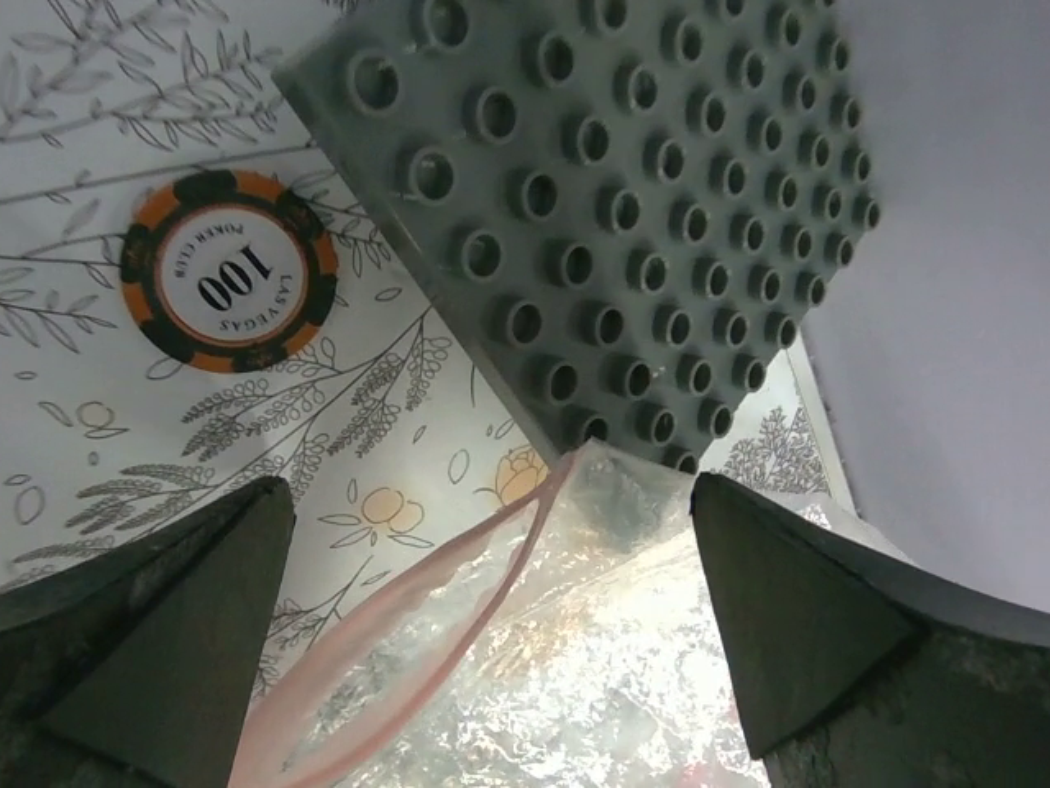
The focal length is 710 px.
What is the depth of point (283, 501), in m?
0.145
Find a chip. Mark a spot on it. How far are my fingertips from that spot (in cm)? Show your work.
Where the fingertips would meet: pixel (490, 489), depth ≈ 14.9 cm
Chip: pixel (228, 258), depth ≈ 13.6 cm
Ahead = object depth - fingertip depth = 13.6 - 14.9 = -1.3 cm
Right of the fingertips ≈ -5.0 cm
Down from the fingertips ≈ -4.6 cm
Distance = √(ahead² + right² + down²) = √((-1.3)² + (-5.0)² + (-4.6)²) = 6.9 cm
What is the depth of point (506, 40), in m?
0.119
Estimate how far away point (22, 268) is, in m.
0.123
